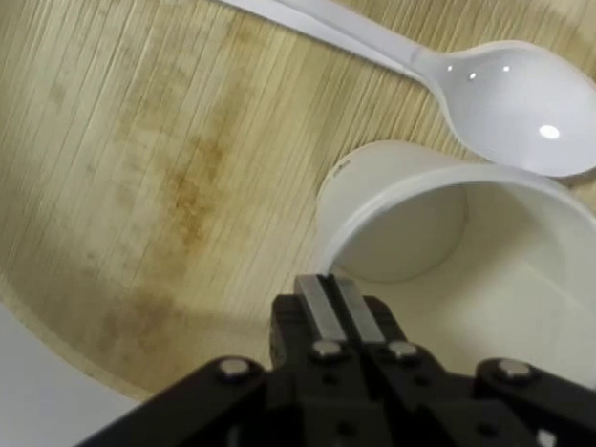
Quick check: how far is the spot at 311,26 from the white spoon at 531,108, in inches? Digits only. 3.1
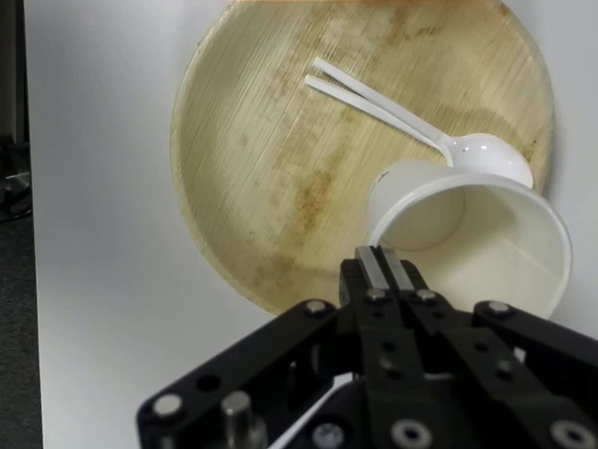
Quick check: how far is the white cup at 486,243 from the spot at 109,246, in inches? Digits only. 11.7
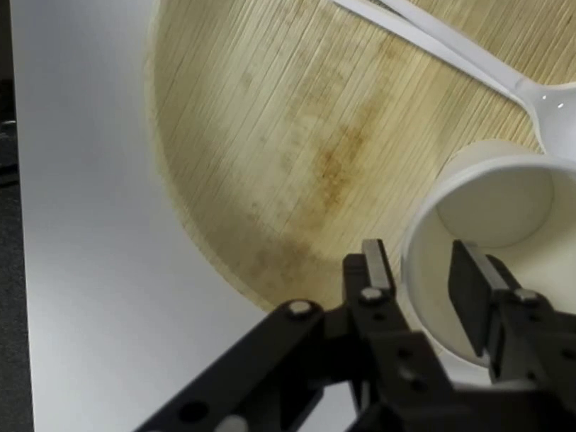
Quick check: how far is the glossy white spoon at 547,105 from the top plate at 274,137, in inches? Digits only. 5.3
